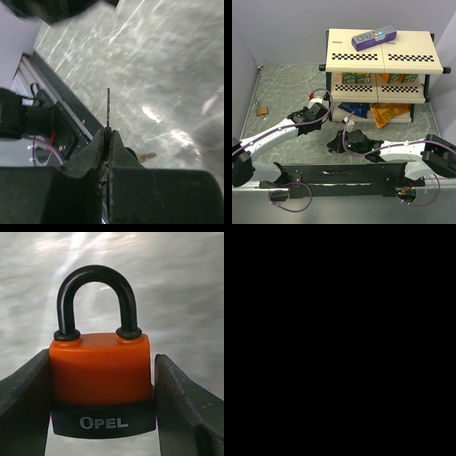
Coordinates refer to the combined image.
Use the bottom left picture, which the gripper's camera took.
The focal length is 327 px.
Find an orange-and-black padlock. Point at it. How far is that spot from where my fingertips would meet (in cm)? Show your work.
Where the fingertips would meet: at (107, 359), depth ≈ 14.9 cm
Orange-and-black padlock: at (101, 377), depth ≈ 13.1 cm
Forward = object depth - fingertip depth = 13.1 - 14.9 = -1.8 cm
Right of the fingertips ≈ -0.1 cm
Down from the fingertips ≈ 0.5 cm
Straight-line distance = sqrt(forward^2 + right^2 + down^2) = sqrt((-1.8)^2 + (-0.1)^2 + 0.5^2) = 1.9 cm
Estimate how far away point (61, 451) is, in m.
0.284
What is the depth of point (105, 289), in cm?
25.6
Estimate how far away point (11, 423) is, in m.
0.083
